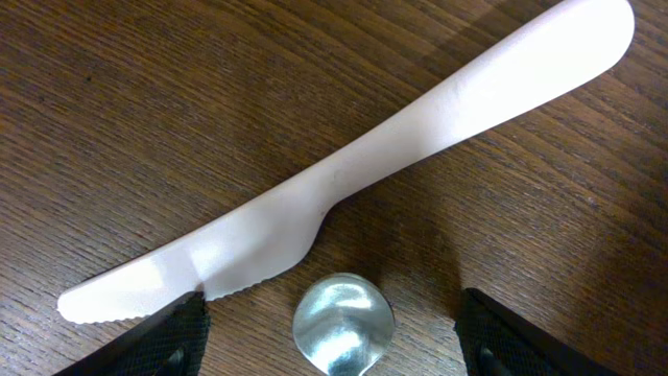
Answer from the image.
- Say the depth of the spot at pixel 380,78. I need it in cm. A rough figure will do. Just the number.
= 10
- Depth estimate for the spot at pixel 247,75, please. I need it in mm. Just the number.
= 97
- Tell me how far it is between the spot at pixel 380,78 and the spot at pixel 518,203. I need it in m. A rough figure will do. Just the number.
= 0.05
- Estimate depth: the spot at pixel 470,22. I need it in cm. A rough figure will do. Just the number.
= 10
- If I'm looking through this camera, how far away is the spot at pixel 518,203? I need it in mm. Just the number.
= 99
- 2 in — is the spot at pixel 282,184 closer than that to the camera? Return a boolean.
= false
